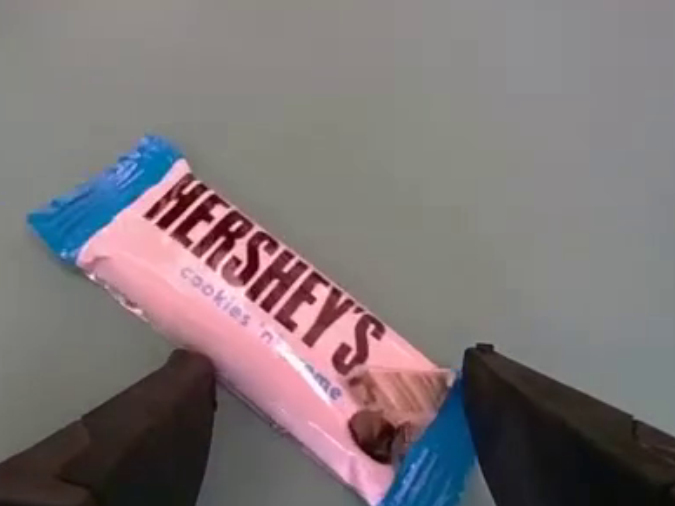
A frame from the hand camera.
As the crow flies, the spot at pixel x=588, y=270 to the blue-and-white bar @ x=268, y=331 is 3.0 inches.
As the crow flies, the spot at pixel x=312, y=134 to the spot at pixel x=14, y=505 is 3.9 inches.
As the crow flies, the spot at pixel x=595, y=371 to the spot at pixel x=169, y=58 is 4.5 inches.
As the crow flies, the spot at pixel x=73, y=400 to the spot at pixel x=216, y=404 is 1.0 inches.
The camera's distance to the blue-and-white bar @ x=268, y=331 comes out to 4.2 inches.
